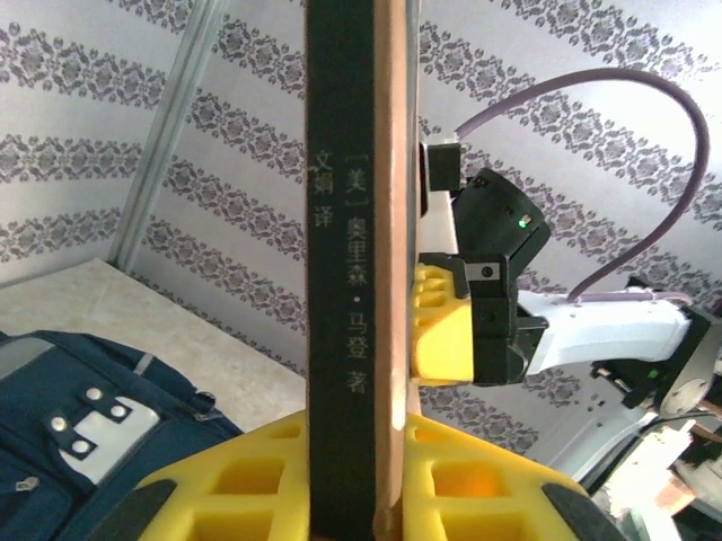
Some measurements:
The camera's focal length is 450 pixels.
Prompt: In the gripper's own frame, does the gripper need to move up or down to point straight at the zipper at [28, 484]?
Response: down

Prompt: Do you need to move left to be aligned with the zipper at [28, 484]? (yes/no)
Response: Yes

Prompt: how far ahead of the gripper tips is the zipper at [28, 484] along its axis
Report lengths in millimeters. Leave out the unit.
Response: 198

